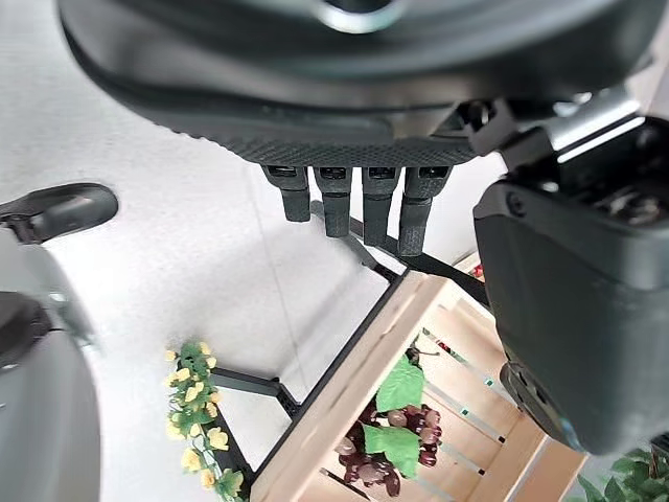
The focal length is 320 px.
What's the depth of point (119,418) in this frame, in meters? Around 0.598 meters.
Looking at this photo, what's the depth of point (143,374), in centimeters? The camera is 60.2 centimeters from point (143,374).
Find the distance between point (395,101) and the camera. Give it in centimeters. Point (395,101) sits about 5.2 centimeters away.
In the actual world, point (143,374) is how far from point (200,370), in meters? 0.104 meters
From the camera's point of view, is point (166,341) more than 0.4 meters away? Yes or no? Yes
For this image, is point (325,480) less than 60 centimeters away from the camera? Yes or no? Yes
